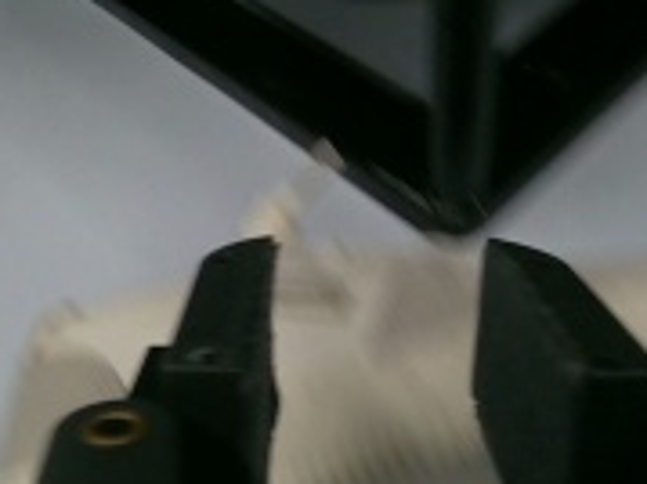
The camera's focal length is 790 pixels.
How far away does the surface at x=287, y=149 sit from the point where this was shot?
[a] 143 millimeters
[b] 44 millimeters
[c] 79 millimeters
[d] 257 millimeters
d
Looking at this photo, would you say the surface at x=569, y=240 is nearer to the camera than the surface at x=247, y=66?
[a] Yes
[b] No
a
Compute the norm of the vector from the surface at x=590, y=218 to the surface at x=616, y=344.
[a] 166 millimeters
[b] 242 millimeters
a
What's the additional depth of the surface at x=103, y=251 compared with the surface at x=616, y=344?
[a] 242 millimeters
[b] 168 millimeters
b
